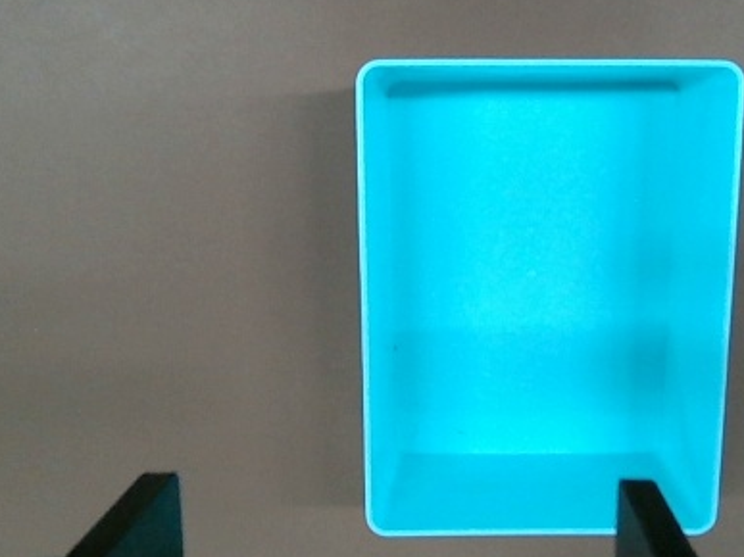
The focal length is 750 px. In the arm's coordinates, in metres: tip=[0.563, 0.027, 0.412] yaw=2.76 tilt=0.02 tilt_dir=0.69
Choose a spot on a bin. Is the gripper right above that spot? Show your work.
Bin: at (546, 298)
Where the gripper would land: (441, 228)
Offset right in the image ≈ 0.082 m
Offset up in the image ≈ -0.056 m
Image right, in the arm's axes = (cos(yaw), sin(yaw)) = (cos(2.76), sin(2.76)) = (-0.928, 0.372)
Image up, in the arm's axes = (-sin(yaw), cos(yaw)) = (-0.372, -0.928)
Move = offset right · image right + offset up · image up = 0.082 · (-0.928, 0.372) + (-0.056) · (-0.372, -0.928) = (-0.055, 0.082) m
Target = tip + move = (0.563, 0.027) + (-0.055, 0.082) = (0.508, 0.109) m
Distance to move = √((-0.055)² + 0.082²) = 0.099 m
Lined up (within 0.02 m)? 0.099 ≥ 0.02, so no
